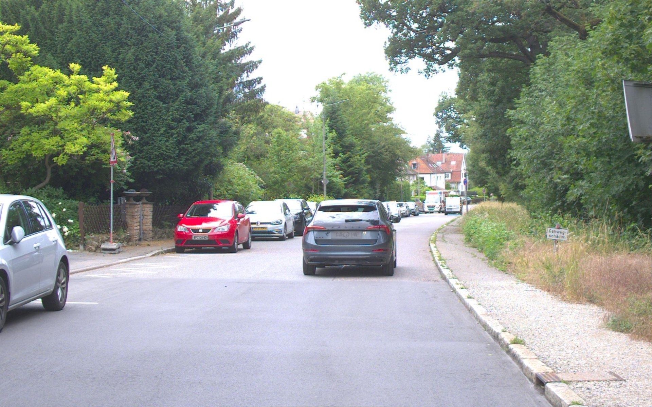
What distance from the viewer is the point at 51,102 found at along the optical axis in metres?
28.9

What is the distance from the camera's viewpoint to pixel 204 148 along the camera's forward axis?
116ft

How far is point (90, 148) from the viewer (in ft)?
93.5

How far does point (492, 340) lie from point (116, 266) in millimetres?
13692

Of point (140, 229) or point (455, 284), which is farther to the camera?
point (140, 229)

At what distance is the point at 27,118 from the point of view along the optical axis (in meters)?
31.0

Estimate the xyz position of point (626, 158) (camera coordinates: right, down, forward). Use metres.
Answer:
(6.62, -0.88, 25.46)

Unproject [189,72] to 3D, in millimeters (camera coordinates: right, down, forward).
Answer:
(-4029, -3769, 34829)

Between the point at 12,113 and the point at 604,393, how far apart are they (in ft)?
77.0

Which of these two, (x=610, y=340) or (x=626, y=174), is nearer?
(x=610, y=340)

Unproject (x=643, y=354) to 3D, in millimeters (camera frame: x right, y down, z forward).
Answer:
(2887, 1395, 10529)

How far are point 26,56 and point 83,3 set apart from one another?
721 centimetres

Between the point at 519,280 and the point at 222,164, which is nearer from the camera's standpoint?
the point at 519,280

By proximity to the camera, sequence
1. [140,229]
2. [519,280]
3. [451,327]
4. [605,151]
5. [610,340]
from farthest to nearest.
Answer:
[140,229]
[605,151]
[519,280]
[451,327]
[610,340]

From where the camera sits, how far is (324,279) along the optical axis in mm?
21031

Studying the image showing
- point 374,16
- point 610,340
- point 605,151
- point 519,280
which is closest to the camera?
point 610,340

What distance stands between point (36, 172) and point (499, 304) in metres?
17.8

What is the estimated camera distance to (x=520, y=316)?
13.8 m

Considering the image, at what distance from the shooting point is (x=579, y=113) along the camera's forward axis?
96.1 feet

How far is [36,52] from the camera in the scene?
2976 cm

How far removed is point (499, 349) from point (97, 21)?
84.4ft

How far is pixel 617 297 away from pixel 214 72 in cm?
2259

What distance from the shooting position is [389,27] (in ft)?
194
